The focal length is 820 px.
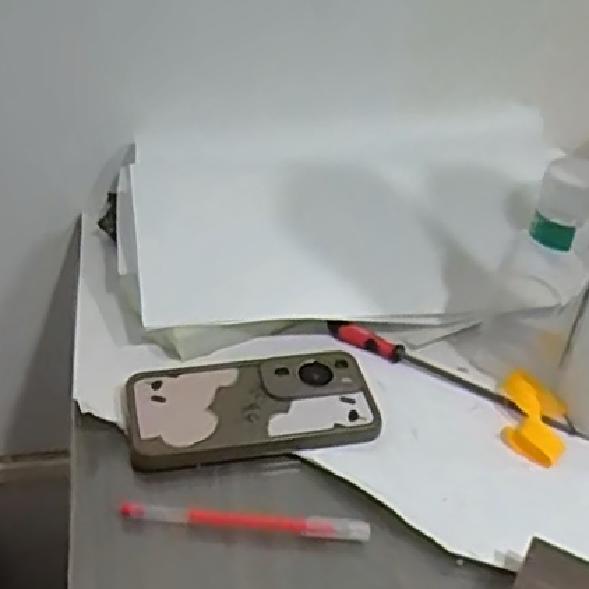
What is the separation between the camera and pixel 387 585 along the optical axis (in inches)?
18.18

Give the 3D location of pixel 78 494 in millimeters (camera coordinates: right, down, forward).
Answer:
(-129, 120, 488)

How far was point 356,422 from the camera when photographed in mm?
546

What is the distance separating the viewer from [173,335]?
1.913 feet

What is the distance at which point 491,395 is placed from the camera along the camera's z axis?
58.9 centimetres

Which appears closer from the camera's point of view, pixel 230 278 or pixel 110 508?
pixel 110 508

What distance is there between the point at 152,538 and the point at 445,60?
44.6cm

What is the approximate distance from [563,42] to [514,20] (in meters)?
0.07

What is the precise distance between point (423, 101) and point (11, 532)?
66.2 cm

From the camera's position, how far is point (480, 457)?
534 mm

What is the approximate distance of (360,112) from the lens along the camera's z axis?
0.68 metres

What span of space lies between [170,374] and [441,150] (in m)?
0.34

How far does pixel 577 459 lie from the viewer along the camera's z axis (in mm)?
536

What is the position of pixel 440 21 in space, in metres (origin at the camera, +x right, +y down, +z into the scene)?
(0.113, -0.213, 0.648)

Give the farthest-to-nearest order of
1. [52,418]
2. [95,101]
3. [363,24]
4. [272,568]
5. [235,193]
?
[52,418], [235,193], [363,24], [95,101], [272,568]

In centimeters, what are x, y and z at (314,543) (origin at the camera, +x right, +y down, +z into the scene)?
(1.1, 14.4, 47.7)

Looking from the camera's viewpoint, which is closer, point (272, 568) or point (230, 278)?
point (272, 568)

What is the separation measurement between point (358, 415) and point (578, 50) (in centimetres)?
41.3

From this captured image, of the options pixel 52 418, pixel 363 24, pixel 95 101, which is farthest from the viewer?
pixel 52 418

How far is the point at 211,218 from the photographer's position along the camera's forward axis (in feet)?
2.32

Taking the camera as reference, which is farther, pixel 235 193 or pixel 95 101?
pixel 235 193

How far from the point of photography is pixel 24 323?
0.76 metres

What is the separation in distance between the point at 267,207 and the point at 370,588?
0.36 m
